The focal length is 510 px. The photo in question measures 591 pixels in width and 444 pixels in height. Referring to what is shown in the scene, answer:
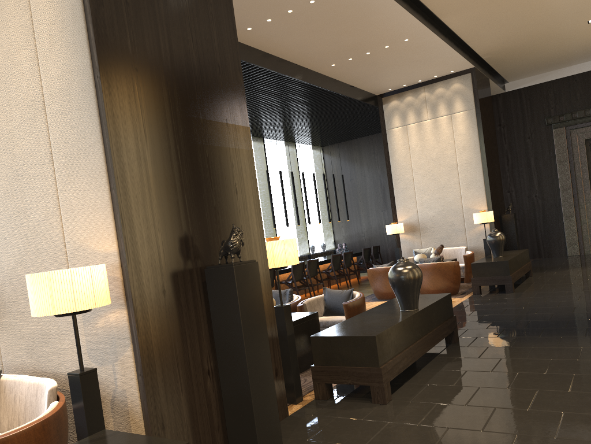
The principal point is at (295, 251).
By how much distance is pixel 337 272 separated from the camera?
39.0 ft

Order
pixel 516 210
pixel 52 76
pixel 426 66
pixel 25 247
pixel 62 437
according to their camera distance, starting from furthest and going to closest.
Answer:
pixel 516 210 → pixel 426 66 → pixel 25 247 → pixel 52 76 → pixel 62 437

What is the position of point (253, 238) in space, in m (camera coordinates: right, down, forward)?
(-0.31, -0.10, 3.68)

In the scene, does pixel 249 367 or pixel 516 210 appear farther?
pixel 516 210

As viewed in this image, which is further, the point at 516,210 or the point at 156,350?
the point at 516,210

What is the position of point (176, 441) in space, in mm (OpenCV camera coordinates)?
(-514, 814, 2203)

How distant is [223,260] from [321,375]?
1.33 meters

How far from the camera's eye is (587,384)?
3656 mm

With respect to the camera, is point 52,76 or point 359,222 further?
point 359,222

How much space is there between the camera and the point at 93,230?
115 inches

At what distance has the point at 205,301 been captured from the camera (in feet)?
10.6

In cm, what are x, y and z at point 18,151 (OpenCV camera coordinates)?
(-177, -64, 326)

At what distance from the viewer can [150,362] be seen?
2.82 metres

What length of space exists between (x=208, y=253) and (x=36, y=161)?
1194 millimetres

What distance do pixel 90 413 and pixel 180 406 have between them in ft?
1.76

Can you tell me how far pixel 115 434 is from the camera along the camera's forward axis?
2397mm

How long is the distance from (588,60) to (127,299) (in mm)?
12476

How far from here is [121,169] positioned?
278 cm

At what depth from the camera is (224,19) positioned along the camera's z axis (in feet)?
12.0

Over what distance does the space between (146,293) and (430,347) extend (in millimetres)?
2841

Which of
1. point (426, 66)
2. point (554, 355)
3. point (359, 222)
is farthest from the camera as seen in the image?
point (359, 222)

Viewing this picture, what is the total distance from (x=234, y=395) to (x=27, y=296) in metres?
1.53

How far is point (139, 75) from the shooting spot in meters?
2.95
